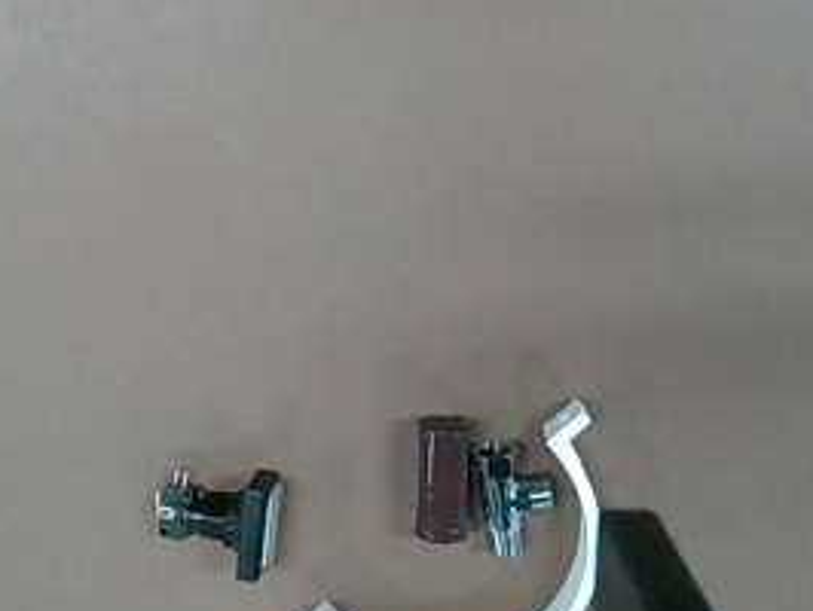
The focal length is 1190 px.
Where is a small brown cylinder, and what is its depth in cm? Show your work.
Pixel: (444, 435)
Opposite edges: (443, 542), (448, 417)
Size in the image = sqrt((448 - 443)^2 + (542 - 417)^2) = 125 px
Actual size ≈ 6.5 cm
Distance from the camera = focal length * actual size / size in the image = 1190 * 6.5 / 125 = 61.9 cm
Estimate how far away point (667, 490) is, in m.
0.639
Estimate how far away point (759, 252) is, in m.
0.631
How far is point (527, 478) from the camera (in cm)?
62.8
